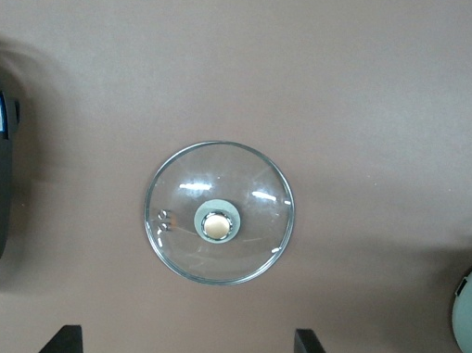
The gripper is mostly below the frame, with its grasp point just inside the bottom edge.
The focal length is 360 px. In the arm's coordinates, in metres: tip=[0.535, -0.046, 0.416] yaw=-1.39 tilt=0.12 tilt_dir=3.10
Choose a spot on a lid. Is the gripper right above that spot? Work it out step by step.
Lid: pixel (218, 181)
Going straight down, the gripper lands at: (211, 199)
Offset right in the picture ≈ 0.011 m
Offset up in the picture ≈ 0.025 m
Picture right, in the arm's axes = (cos(yaw), sin(yaw)) = (cos(-1.39), sin(-1.39)) = (0.180, -0.984)
Picture up, in the arm's axes = (-sin(yaw), cos(yaw)) = (0.984, 0.180)
Move = offset right × picture right + offset up × picture up = 0.011 × (0.180, -0.984) + 0.025 × (0.984, 0.180) = (0.027, -0.006) m
New position = tip + move = (0.535, -0.046) + (0.027, -0.006) = (0.562, -0.052) m
Length of the move = √(0.027² + (-0.006)²) = 0.028 m
Lined up (within 0.02 m)? 0.028 ≥ 0.02, so no
